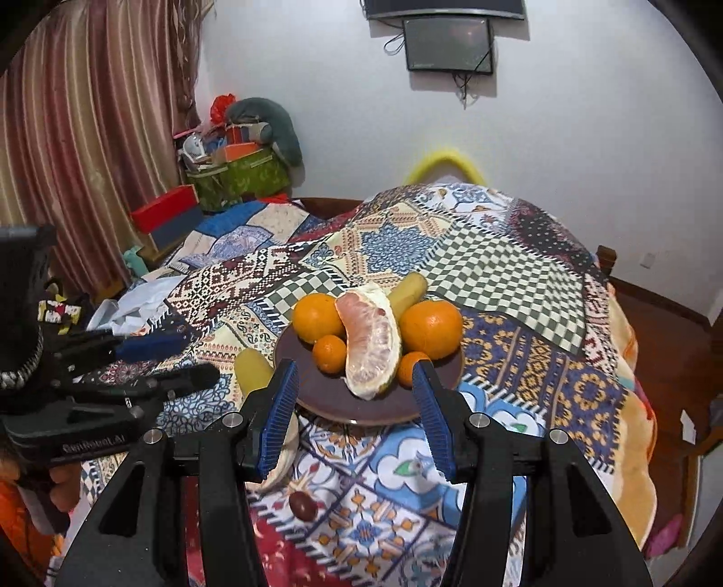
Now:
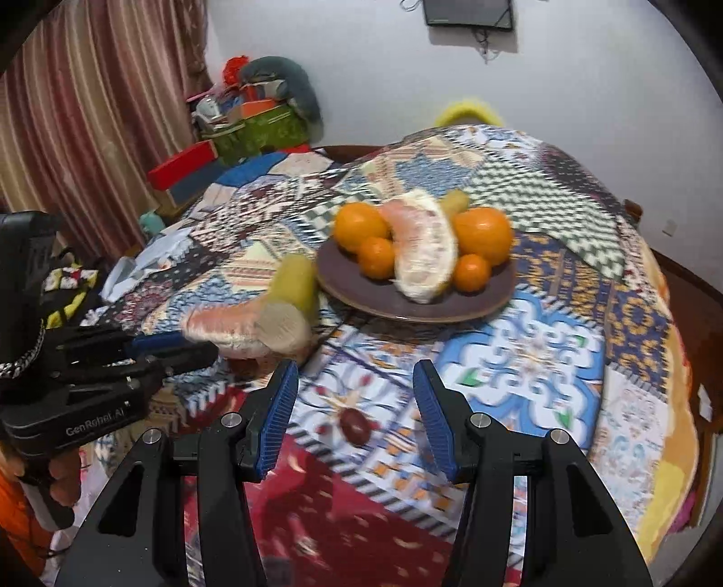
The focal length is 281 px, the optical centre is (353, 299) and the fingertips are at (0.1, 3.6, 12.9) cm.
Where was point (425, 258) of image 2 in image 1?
[372, 359]
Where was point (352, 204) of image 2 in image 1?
[311, 295]
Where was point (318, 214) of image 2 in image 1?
[282, 297]
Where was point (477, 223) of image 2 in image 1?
[425, 319]
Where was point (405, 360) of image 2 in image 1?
[349, 451]
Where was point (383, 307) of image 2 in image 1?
[330, 406]
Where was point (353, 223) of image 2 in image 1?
[309, 318]
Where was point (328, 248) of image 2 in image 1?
[288, 337]
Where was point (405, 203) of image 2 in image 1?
[358, 298]
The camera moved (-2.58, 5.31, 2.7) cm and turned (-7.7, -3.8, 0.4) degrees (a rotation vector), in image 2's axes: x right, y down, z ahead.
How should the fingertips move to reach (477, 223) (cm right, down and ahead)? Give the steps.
In image 1: (425, 319)
Lens distortion: too large to triangulate
Estimated depth ~ 22.5 cm
Right of the camera ~ 11.0 cm
Down from the camera ~ -6.8 cm
Offset = (right, down, depth) - fingertips = (11.0, -6.8, 22.5) - (0.1, 3.6, 12.9) = (10.9, -10.4, 9.6) cm
Between the fingers? no
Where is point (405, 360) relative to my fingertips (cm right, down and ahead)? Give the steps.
In image 1: (349, 451)
Lens distortion: too large to triangulate
Estimated depth ~ 19.2 cm
Right of the camera ~ 3.7 cm
Down from the camera ~ 4.3 cm
Offset = (right, down, depth) - fingertips = (3.7, 4.3, 19.2) - (0.1, 3.6, 12.9) = (3.6, 0.7, 6.3) cm
Between the fingers? no
